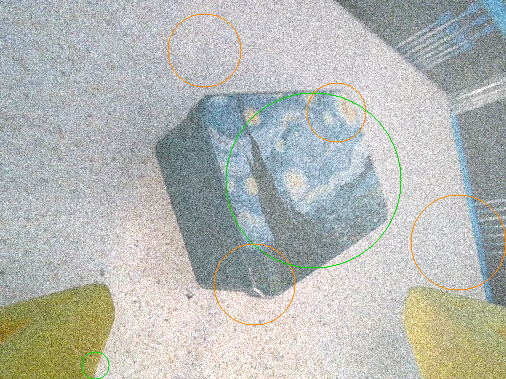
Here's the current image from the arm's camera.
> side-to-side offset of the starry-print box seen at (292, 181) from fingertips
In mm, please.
23 right
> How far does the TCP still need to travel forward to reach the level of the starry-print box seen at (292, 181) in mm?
125
